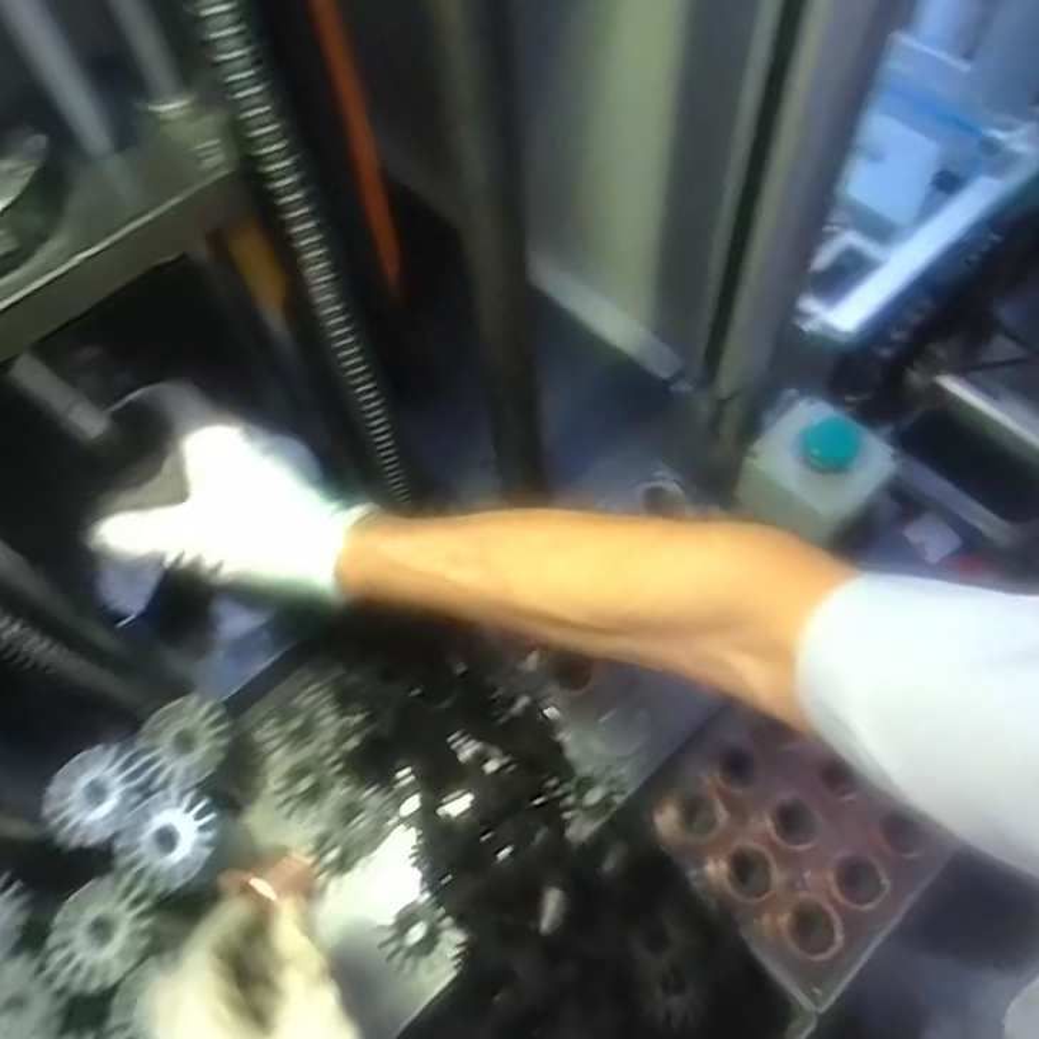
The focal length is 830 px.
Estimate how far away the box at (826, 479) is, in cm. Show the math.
Opposite edges: (841, 410), (759, 520)
Real size ≈ 9.7 cm
Size in the image = √((841 − 759)² + (520 − 410)²) = 137 px
Depth = focal length × real size ÷ size in the image = 830 × 9.7 ÷ 137 = 58.8 cm
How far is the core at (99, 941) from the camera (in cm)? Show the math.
Opposite edges: (98, 877), (98, 993)
Real size ≈ 6.2 cm
Size in the image = 993 − 877 = 116 px
Depth = focal length × real size ÷ size in the image = 830 × 6.2 ÷ 116 = 44.4 cm
